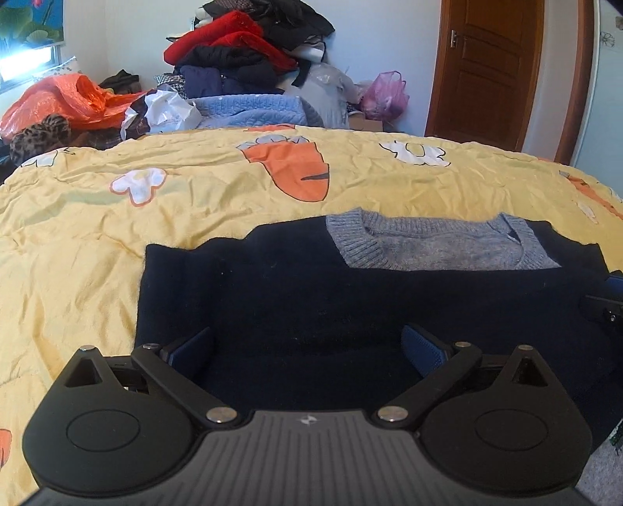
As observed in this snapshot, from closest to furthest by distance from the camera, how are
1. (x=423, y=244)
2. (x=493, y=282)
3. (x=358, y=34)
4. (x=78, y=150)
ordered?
(x=493, y=282) → (x=423, y=244) → (x=78, y=150) → (x=358, y=34)

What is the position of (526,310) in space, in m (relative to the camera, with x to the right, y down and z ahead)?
(0.136, 0.032, 0.142)

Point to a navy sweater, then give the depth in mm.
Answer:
(312, 296), 160 mm

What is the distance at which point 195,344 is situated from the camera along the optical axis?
0.114 m

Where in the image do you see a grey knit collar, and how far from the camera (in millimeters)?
[440,245], 205 millimeters

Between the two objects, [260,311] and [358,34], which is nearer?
[260,311]

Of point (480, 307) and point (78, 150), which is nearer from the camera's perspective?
point (480, 307)

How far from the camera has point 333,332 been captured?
14.1cm

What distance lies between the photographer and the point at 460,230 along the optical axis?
223 mm

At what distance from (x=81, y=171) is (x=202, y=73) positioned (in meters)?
1.123

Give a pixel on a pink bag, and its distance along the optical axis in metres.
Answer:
(386, 97), 1.537 metres

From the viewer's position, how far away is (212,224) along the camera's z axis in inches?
8.44

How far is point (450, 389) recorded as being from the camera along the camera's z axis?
0.222 ft

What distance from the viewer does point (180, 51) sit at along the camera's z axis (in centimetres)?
113.8

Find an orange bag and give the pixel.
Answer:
[66,101]

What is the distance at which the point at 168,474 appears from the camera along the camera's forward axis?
38mm

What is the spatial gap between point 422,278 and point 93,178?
1.161 ft

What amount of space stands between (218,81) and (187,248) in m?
1.261

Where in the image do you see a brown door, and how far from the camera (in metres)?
[491,70], 1.491 metres

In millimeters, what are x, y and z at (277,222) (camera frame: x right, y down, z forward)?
(-23, -29, 221)

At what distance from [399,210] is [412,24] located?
81.55 inches

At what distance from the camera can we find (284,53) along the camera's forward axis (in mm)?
1264

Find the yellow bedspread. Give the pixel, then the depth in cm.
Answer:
[97,241], 19.0 cm
